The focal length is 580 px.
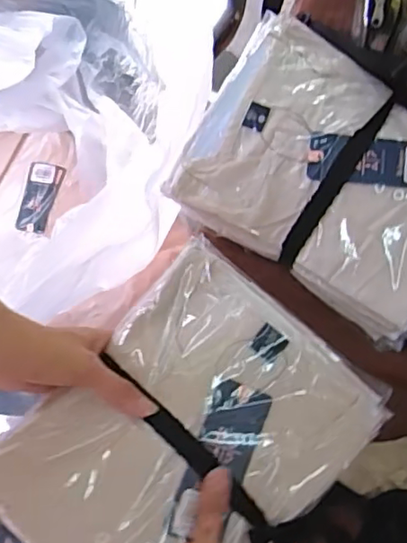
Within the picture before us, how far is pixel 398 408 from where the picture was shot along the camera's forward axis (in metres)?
0.602

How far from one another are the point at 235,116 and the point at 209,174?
6.0cm

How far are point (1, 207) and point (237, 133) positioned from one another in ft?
1.701

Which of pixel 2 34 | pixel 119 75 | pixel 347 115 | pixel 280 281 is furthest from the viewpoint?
pixel 119 75

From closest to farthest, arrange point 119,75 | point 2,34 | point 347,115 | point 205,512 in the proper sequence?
point 205,512, point 347,115, point 2,34, point 119,75

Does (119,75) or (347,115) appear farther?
(119,75)

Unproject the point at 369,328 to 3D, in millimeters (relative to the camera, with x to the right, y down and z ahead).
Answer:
(168, 57, 581)

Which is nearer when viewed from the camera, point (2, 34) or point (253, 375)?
point (253, 375)

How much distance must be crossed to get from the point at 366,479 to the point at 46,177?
0.678 m

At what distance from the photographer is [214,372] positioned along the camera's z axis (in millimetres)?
467

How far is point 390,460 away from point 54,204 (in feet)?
2.082

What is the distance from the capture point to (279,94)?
53.9 cm

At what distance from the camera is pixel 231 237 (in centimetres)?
58.7

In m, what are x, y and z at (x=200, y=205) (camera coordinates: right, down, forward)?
(-0.002, -0.064, 0.560)

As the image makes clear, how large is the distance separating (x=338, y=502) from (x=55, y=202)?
2.036 feet

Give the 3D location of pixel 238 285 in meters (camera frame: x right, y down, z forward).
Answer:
(0.030, 0.012, 0.492)

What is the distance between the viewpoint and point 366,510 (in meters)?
0.563

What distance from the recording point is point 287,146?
531 mm

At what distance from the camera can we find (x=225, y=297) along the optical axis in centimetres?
49.1

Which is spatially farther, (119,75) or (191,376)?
(119,75)

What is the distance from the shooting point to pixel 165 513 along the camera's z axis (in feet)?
1.436

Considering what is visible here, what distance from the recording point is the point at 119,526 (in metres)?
0.433

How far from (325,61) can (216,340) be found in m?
0.293
